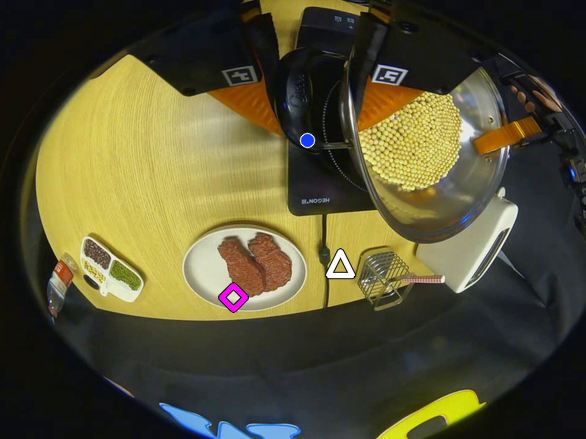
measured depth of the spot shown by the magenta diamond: 13.7 in
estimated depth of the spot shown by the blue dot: 4.1 in
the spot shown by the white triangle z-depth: 14.3 in
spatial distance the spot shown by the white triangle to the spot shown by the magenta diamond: 8.9 in
